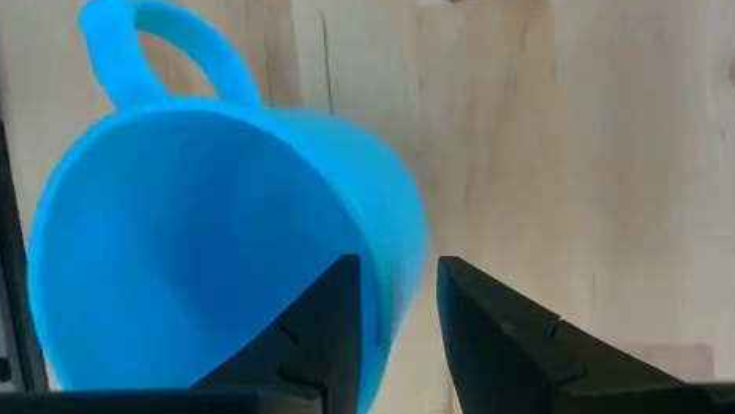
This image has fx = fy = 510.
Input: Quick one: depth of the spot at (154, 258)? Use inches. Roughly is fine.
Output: 6
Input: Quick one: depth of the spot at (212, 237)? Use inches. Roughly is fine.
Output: 7
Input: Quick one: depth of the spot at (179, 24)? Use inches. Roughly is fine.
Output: 6
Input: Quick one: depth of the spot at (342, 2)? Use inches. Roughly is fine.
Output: 7
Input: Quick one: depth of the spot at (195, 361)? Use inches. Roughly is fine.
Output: 6
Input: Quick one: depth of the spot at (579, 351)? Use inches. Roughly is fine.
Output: 3
